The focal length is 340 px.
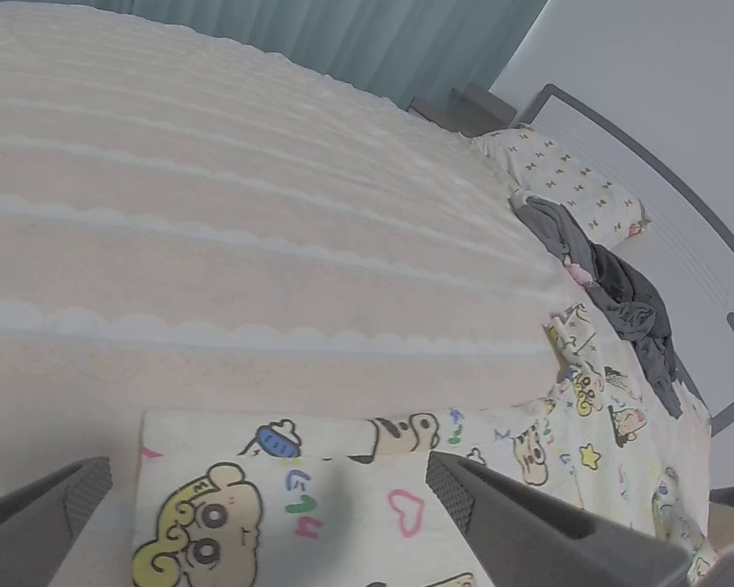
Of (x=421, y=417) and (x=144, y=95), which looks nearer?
(x=421, y=417)

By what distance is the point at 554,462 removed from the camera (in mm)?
239

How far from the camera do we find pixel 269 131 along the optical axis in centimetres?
36.5

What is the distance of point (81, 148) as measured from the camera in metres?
0.176

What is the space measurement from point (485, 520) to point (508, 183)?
1.174 metres

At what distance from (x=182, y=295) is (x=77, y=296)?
0.052 metres

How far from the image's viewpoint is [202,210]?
204 millimetres

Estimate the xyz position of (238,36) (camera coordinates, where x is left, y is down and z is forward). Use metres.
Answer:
(0.393, -0.922, 0.959)

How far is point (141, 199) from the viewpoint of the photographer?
17.9 cm

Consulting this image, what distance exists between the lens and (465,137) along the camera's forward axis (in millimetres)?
1388

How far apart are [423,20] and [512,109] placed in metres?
0.612

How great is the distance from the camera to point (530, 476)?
0.212 m

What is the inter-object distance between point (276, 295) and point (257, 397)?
6.8cm

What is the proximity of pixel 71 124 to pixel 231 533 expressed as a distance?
309 mm

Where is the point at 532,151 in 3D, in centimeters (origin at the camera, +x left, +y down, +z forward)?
(-68.6, -55.1, 129.2)

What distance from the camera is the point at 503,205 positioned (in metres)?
0.787

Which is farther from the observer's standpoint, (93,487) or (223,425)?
(223,425)

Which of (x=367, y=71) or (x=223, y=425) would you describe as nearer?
(x=223, y=425)

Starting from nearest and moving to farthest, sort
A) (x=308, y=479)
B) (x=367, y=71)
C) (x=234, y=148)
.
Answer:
(x=308, y=479), (x=234, y=148), (x=367, y=71)

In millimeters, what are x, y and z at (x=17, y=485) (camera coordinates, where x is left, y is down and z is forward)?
(107, 65, 61)

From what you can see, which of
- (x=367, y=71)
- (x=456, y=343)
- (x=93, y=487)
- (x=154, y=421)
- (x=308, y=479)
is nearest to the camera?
(x=93, y=487)

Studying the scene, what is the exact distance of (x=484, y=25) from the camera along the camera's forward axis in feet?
4.670

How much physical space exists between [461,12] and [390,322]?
174.1cm
